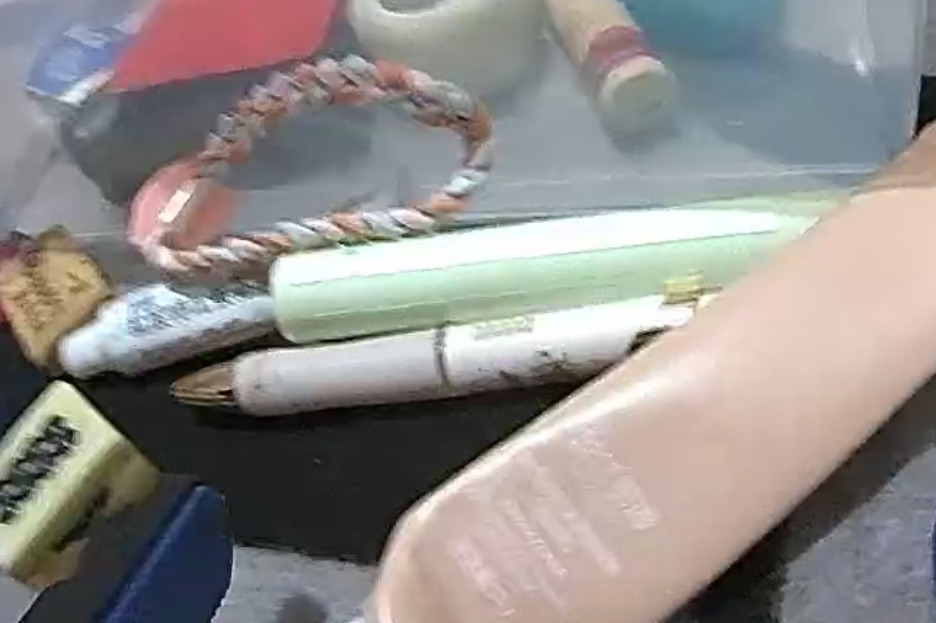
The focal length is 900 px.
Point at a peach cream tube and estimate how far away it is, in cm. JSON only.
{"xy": [668, 460], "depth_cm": 11.7}
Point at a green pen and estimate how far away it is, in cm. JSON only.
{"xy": [537, 271], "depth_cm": 14.4}
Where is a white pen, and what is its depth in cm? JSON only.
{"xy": [450, 366], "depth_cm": 14.0}
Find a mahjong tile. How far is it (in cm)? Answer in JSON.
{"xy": [50, 482], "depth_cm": 13.5}
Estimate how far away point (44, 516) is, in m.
0.130
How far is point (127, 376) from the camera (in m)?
0.169
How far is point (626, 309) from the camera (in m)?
0.139
